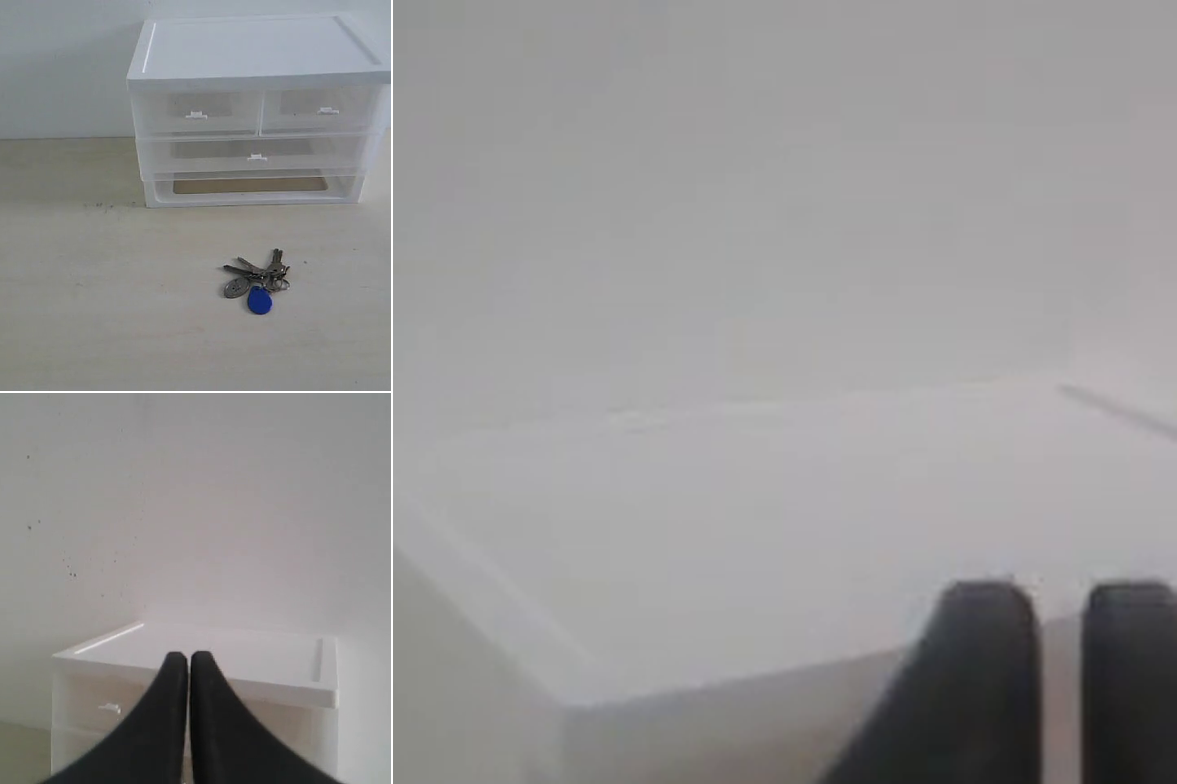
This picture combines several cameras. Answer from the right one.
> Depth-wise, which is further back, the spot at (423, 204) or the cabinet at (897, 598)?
the spot at (423, 204)
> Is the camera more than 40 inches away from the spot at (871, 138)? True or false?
false
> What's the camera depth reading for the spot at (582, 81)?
26.4 inches
